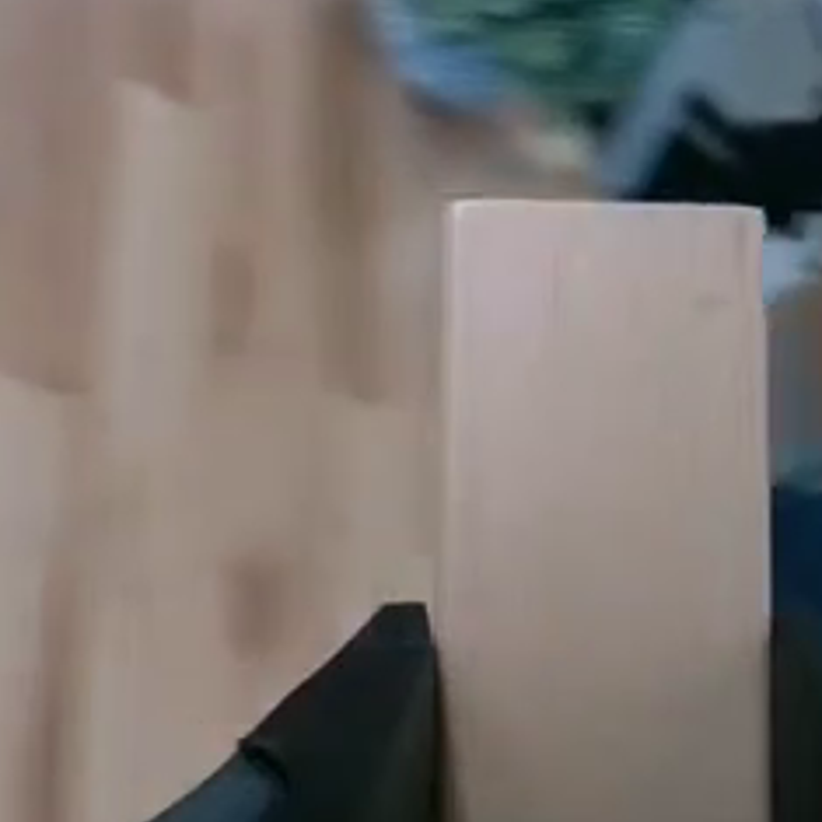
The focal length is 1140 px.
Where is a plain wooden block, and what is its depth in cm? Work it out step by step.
Pixel: (603, 585)
Opposite edges: (442, 545), (764, 545)
Span in the image = 764 - 442 = 322 px
Physical span ≈ 2.9 cm
Distance from the camera = focal length · physical span / span in the image = 1140 · 2.9 / 322 = 10.3 cm
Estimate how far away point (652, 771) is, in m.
0.099
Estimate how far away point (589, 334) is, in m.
0.105
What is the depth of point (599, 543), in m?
0.102
